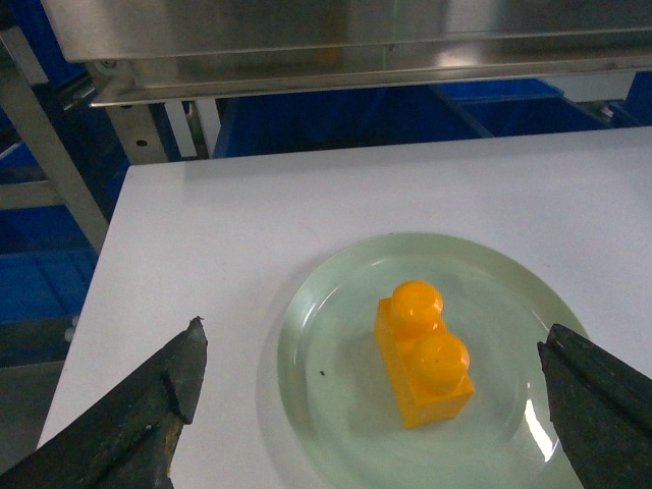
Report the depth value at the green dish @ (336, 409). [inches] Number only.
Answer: 9.0
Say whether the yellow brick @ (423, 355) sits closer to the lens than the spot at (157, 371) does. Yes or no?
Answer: no
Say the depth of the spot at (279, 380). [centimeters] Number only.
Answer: 22.5
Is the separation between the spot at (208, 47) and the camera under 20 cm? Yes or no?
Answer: no
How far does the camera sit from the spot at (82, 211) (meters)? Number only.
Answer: 0.518
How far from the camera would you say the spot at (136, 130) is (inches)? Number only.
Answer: 18.6
